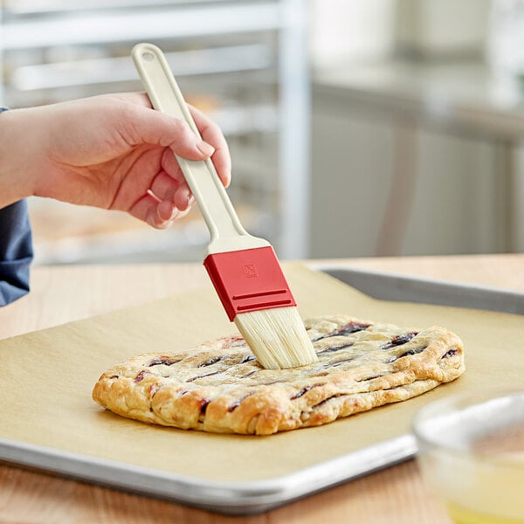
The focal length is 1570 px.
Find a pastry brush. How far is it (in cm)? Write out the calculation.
Position in the image: (232, 243)
Edge pixels: (141, 44), (290, 366)
Apparent span = √((290 − 141)² + (366 − 44)²) = 355 px
True span ≈ 22.6 cm
Depth = focal length × true span ÷ apparent span = 1570 × 22.6 ÷ 355 = 99.9 cm
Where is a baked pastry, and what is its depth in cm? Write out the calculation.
Position in the image: (281, 394)
Edge pixels: (95, 399), (462, 357)
Apparent span = √((462 − 95)² + (399 − 357)²) = 369 px
True span ≈ 22.0 cm
Depth = focal length × true span ÷ apparent span = 1570 × 22.0 ÷ 369 = 93.6 cm
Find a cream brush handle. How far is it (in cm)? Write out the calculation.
Position in the image: (193, 169)
Edge pixels: (141, 44), (237, 250)
Apparent span = √((237 − 141)² + (250 − 44)²) = 227 px
True span ≈ 15.4 cm
Depth = focal length × true span ÷ apparent span = 1570 × 15.4 ÷ 227 = 106.5 cm
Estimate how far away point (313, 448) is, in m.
0.855
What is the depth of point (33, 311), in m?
1.205
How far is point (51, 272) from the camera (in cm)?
135.3
